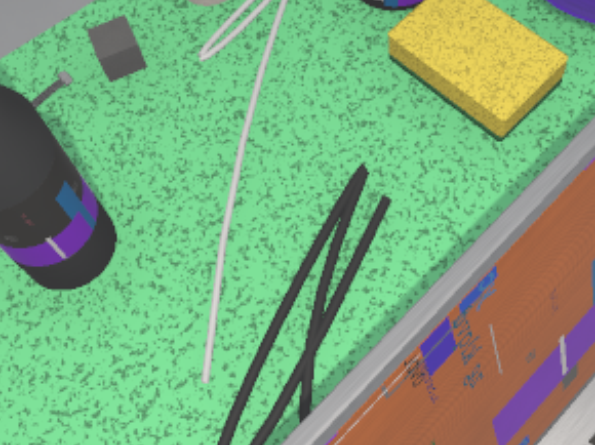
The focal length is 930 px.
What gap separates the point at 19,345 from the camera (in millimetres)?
561

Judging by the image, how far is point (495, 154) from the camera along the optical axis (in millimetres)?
577

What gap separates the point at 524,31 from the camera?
0.576m

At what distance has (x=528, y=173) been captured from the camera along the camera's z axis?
1.868ft

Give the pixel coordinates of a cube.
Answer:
(115, 48)

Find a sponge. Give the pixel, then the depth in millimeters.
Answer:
[477,58], 572 millimeters

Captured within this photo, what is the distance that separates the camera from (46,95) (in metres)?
0.625

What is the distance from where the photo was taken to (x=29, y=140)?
45.0 centimetres
